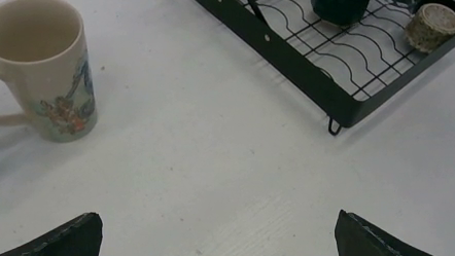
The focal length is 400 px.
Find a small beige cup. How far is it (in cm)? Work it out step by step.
Pixel: (439, 26)
Edge pixels: (412, 47), (450, 9)
Apparent size = sqrt((450 - 412)**2 + (47 - 9)**2) = 54 px
Actual size ~ 7.4 cm
Distance = focal length * actual size / apparent size = 400 * 7.4 / 54 = 54.8 cm
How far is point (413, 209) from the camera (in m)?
0.480
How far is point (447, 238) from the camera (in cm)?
46.6
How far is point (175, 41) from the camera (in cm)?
57.3
